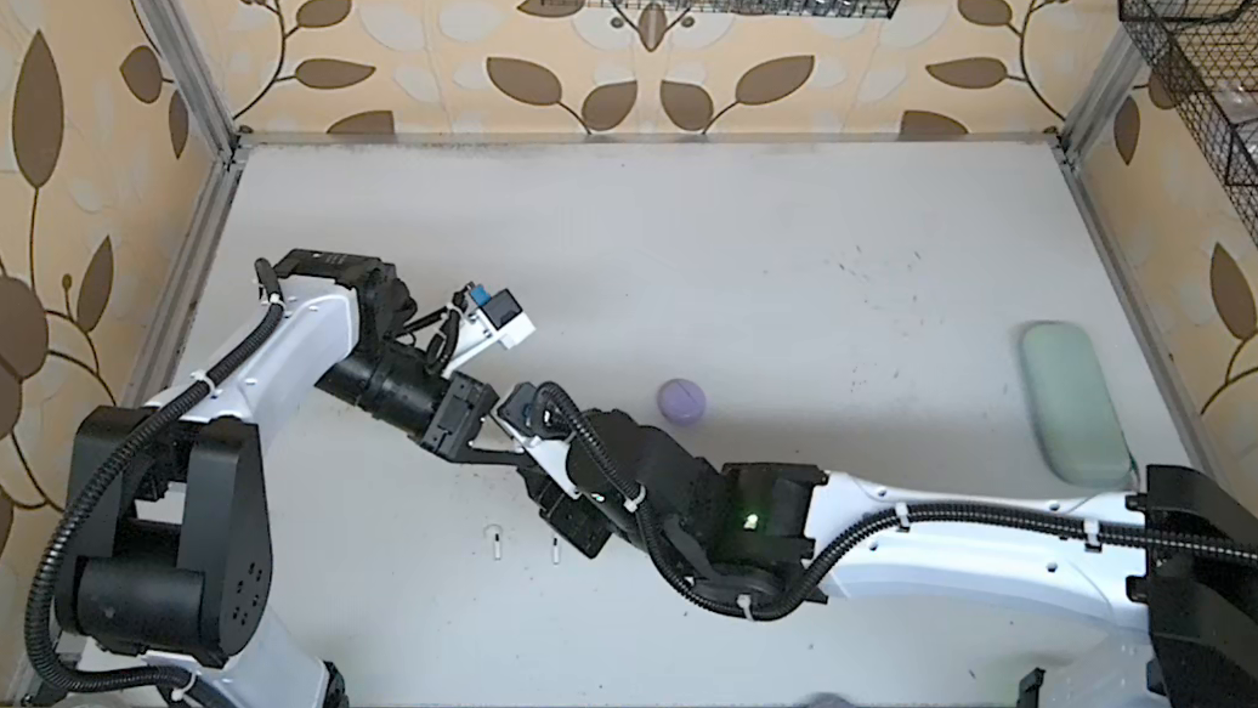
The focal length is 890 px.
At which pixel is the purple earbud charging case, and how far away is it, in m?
(680, 401), 0.967 m
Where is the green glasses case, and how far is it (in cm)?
(1080, 425), 93.9 cm
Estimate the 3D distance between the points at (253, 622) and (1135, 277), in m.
1.10
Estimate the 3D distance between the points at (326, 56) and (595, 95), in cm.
35.7
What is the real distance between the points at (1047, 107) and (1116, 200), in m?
0.15
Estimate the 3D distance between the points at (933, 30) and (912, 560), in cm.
79.6
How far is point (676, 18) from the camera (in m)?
1.12
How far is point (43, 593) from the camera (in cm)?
40.6
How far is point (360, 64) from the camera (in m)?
1.17
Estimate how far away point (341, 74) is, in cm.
118.2
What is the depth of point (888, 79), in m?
1.18
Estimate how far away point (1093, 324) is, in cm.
103.3
